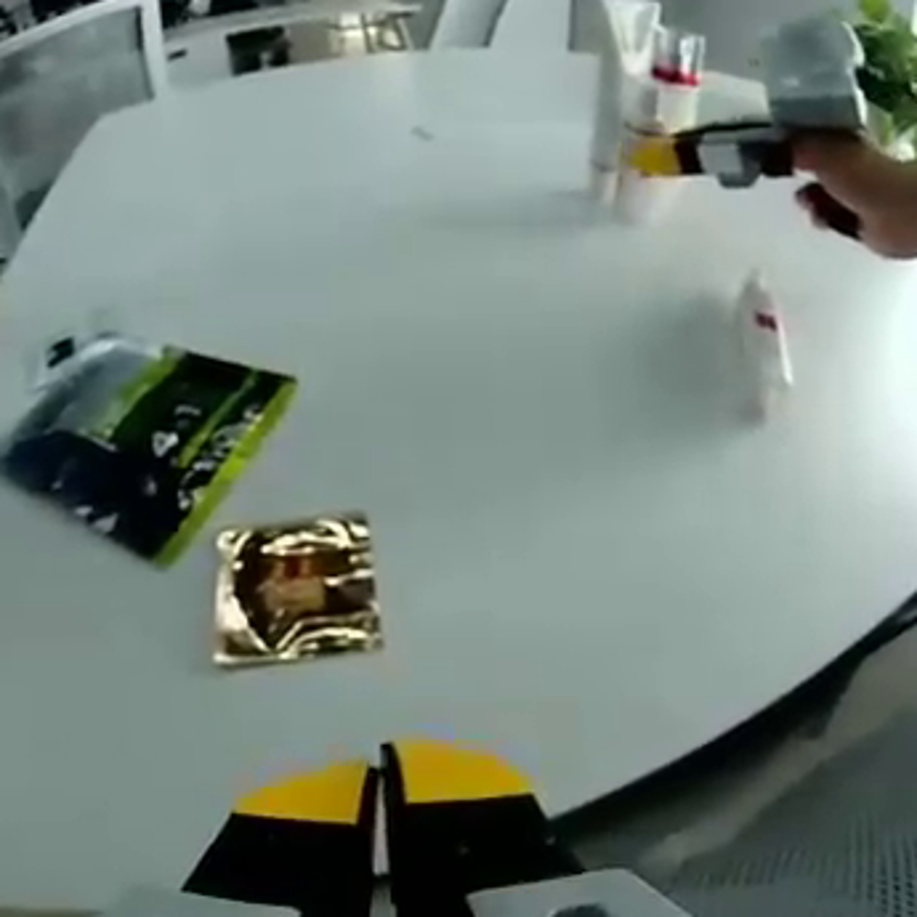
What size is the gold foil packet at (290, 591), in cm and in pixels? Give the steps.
Physical span ≈ 6.3 cm
Opposite edges: (216, 601), (372, 581)
Span in pixels = √((372 − 216)² + (601 − 581)²) = 157 px
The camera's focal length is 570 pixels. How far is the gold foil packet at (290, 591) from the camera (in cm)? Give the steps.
Distance from the camera = focal length × physical span / span in pixels = 570 × 6.3 / 157 = 22.9 cm
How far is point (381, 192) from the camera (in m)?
0.42
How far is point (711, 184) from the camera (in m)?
0.45
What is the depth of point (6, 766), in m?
0.17
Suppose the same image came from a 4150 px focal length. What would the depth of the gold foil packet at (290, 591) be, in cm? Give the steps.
Distance from the camera = focal length × physical span / span in pixels = 4150 × 6.3 / 157 = 166.5 cm
